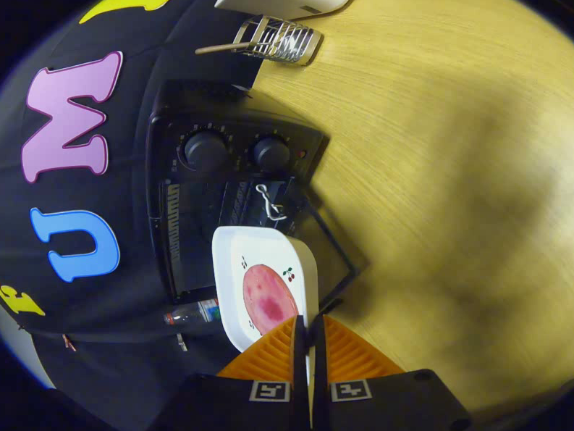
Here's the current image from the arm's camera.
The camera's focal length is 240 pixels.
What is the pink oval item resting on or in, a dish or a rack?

Dish

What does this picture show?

A gripper with orange fingers holds a white dish with a pink oval item in it, in front of a black toaster oven on a wooden table.

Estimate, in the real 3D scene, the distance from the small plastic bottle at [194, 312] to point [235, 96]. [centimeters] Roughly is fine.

47 cm

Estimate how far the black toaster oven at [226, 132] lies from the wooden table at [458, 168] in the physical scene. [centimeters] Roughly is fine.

20 cm

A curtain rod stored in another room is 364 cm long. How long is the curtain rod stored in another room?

The curtain rod is 364 cm long.

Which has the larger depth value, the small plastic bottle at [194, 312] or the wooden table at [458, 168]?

the small plastic bottle

